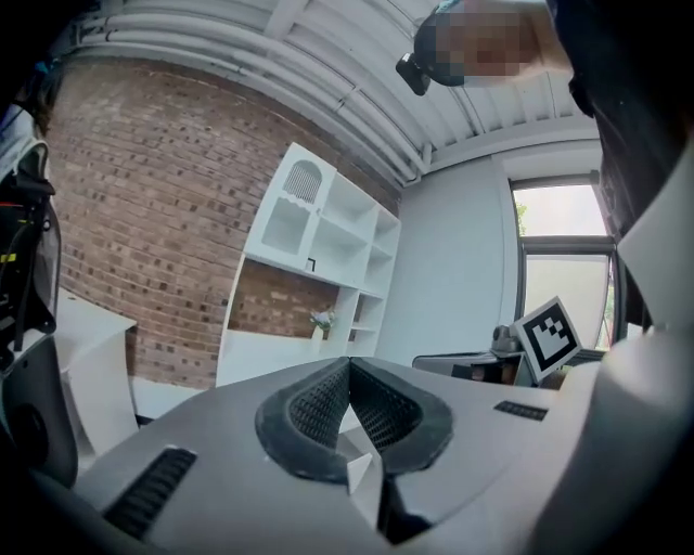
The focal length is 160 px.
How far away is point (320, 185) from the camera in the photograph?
0.84 meters

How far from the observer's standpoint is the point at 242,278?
891mm

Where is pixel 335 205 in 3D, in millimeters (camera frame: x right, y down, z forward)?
(-89, -548, 1196)

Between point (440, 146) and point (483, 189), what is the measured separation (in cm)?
70.9

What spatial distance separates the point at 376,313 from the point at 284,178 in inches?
42.63

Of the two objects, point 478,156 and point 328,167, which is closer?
point 328,167

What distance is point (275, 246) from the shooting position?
2.432ft

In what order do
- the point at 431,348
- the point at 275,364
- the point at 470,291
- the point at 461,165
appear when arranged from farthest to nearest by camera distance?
the point at 461,165 > the point at 431,348 > the point at 470,291 > the point at 275,364

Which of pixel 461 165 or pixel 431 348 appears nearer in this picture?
pixel 431 348

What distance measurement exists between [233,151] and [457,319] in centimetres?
197.6

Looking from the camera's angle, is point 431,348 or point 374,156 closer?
point 431,348

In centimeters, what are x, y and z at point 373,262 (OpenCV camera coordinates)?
(22.3, -11.7, 136.9)

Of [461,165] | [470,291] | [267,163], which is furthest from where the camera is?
[461,165]

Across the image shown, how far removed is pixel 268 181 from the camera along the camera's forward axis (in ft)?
3.12

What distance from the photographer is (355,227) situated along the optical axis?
1272mm

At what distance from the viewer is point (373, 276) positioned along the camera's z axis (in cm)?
133.4

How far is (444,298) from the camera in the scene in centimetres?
121.5

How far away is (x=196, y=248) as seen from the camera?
2.382 ft

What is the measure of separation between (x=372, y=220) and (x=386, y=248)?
0.989 ft

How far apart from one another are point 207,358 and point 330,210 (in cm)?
129.0

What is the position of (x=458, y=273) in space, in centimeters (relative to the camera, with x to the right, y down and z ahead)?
(89.5, -2.3, 117.5)

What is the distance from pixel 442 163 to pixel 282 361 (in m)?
2.18

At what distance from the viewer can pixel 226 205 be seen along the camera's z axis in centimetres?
80.9
